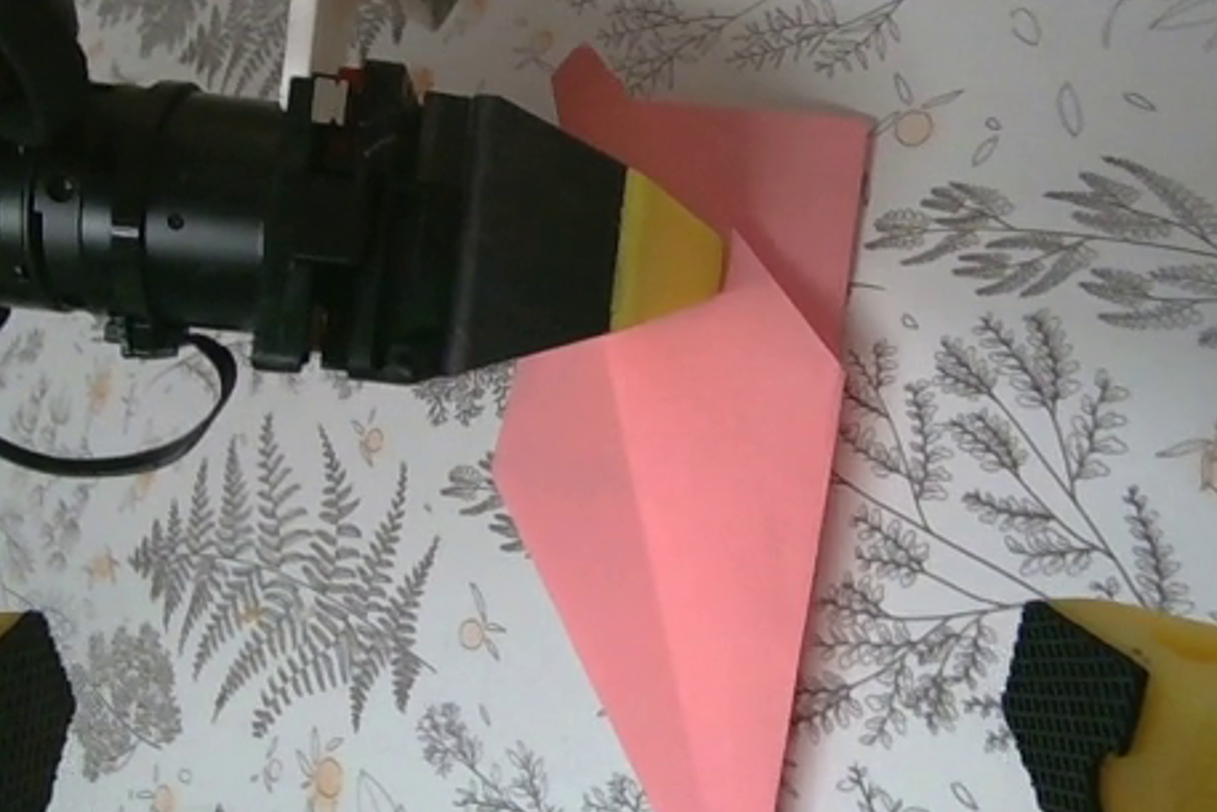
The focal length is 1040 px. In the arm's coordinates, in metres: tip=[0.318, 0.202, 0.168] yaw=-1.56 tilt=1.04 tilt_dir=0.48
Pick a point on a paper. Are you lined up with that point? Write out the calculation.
Paper: pixel (691, 504)
Where the gripper would land if lowered straight down: (1010, 694)
Offset right in the picture ≈ -0.062 m
Offset up in the picture ≈ 0.045 m
Picture right, in the arm's axes = (cos(yaw), sin(yaw)) = (cos(-1.56), sin(-1.56)) = (0.011, -1.000)
Picture up, in the arm's axes = (-sin(yaw), cos(yaw)) = (1.000, 0.011)
Move = offset right × picture right + offset up × picture up = -0.062 × (0.011, -1.000) + 0.045 × (1.000, 0.011) = (0.044, 0.062) m
New position = tip + move = (0.318, 0.202) + (0.044, 0.062) = (0.362, 0.264) m
Distance to move = √(0.044² + 0.062²) = 0.076 m
Lined up (within 0.02 m)? 0.076 ≥ 0.02, so no
